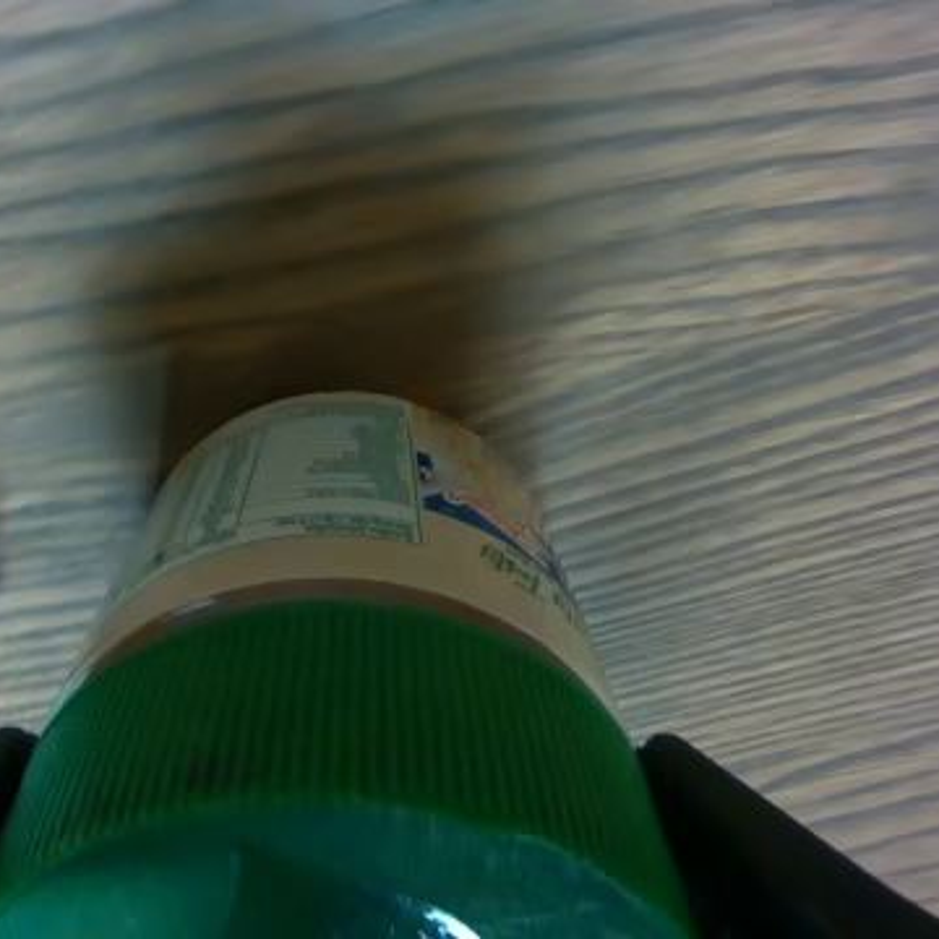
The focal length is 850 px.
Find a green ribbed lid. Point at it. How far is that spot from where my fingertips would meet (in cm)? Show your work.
Where the fingertips would meet: pixel (345, 776), depth ≈ 9.5 cm
Green ribbed lid: pixel (335, 765), depth ≈ 6.4 cm
Ahead = object depth − fingertip depth = 6.4 − 9.5 = -3.1 cm
Right of the fingertips ≈ -0.1 cm
Down from the fingertips ≈ -1.2 cm
Distance = √(ahead² + right² + down²) = √((-3.1)² + (-0.1)² + (-1.2)²) = 3.3 cm
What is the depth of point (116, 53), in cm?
11.4
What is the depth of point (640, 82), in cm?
11.7
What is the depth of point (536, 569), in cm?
10.0
